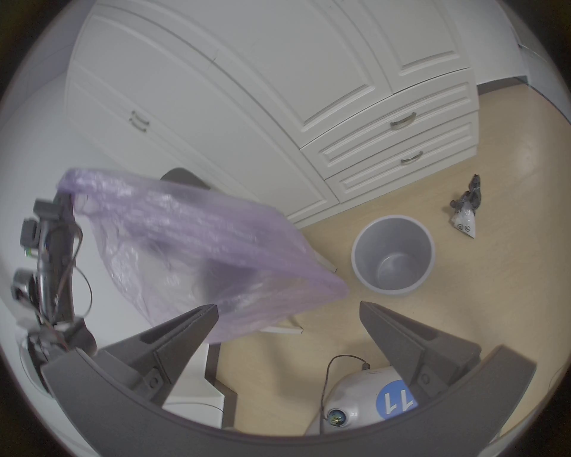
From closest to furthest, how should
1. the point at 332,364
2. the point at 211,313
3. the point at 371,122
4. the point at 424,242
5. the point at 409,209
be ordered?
the point at 211,313 → the point at 424,242 → the point at 371,122 → the point at 332,364 → the point at 409,209

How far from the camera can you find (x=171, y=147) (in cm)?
54.9

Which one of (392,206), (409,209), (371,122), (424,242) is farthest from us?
(392,206)

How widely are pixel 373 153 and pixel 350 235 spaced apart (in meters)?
0.400

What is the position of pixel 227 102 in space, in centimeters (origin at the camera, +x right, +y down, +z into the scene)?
(-19.9, -43.5, 41.8)

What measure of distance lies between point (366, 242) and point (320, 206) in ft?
1.316

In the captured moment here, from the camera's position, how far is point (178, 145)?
546mm

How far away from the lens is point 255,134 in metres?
0.521

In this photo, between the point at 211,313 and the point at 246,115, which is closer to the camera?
the point at 211,313

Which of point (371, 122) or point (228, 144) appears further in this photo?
point (228, 144)

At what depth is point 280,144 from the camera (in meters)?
0.551

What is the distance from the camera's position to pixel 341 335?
1.722ft

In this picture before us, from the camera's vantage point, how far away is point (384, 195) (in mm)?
707

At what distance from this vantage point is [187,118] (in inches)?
17.76

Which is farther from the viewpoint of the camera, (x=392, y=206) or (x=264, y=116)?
(x=392, y=206)

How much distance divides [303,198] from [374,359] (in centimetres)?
76.4

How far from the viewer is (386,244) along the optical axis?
1.600 ft

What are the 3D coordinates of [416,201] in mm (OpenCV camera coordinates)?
(605, -128, 571)

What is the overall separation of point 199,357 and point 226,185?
119.9cm

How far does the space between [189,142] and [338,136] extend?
1.988 feet

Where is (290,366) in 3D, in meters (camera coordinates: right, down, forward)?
(0.025, 0.643, 0.571)

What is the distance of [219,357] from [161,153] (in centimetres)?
134.6

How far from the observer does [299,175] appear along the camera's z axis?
66.9cm
